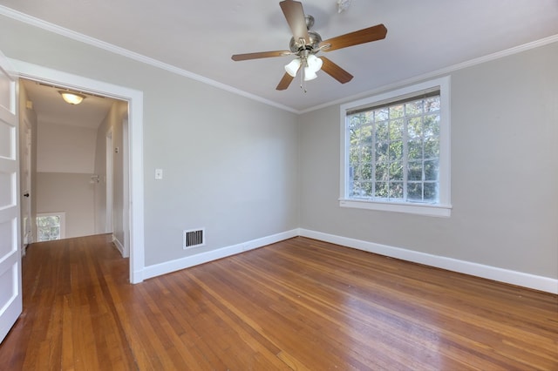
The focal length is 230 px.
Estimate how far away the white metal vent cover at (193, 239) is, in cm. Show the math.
Edges: (183, 238), (205, 238)
Actual size ≈ 28.6 cm
Apparent size = 205 − 183 = 22 px
Depth = focal length × actual size / apparent size = 230 × 28.6 / 22 = 299.0 cm
